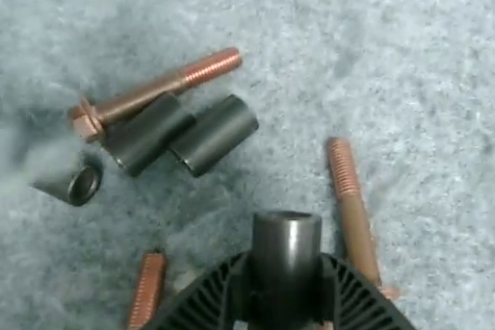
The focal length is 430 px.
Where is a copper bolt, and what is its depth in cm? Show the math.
Pixel: (91, 119)
Endpoints: (73, 127), (231, 47)
Size in the image = √((231 - 73)² + (127 - 47)²) = 177 px
Real size ≈ 7.2 cm
Depth = focal length · real size / size in the image = 430 · 7.2 / 177 = 17.5 cm
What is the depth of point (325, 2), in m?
0.211
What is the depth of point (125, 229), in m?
0.168
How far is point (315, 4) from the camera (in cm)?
21.0
